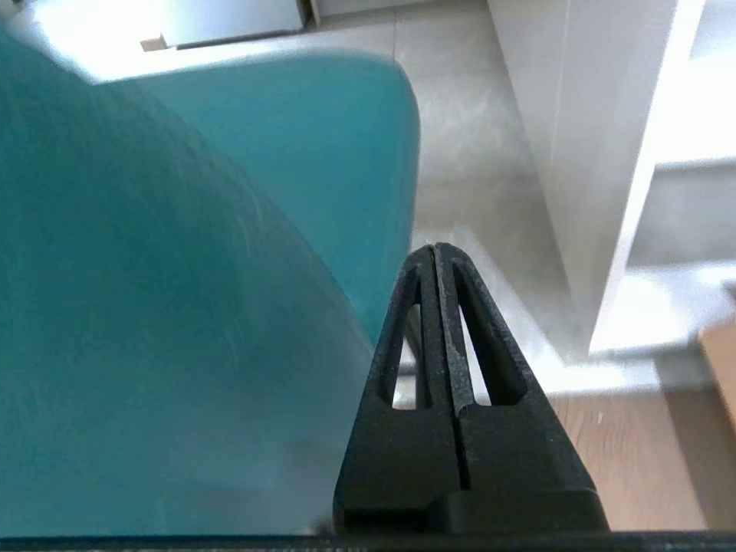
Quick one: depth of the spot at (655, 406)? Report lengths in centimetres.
It's 76 cm away.
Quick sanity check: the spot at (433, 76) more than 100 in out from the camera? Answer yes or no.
no
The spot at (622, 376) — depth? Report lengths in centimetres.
Depth: 81 cm.
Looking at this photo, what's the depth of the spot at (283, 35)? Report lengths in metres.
It's roughly 2.08 m from the lens.
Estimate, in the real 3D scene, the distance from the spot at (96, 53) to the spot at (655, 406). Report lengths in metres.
Somewhere around 2.58 m.
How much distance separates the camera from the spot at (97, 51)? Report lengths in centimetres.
Depth: 230 cm.
